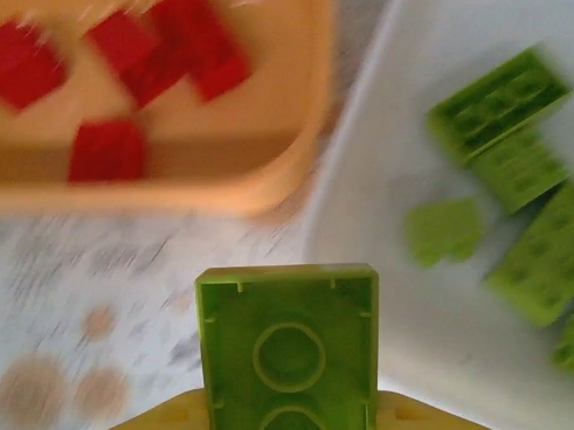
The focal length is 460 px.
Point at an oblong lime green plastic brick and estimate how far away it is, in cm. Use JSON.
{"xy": [546, 268], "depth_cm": 20.0}
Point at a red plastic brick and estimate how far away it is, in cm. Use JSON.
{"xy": [14, 62], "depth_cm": 25.8}
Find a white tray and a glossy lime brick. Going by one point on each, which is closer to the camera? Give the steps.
White tray: pixel (458, 352), depth ≈ 21.8 cm
Glossy lime brick: pixel (289, 340), depth ≈ 8.1 cm
Depths: 8.1 < 21.8
Answer: glossy lime brick
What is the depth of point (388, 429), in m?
0.07
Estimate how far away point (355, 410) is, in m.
0.08
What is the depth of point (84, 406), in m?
0.24
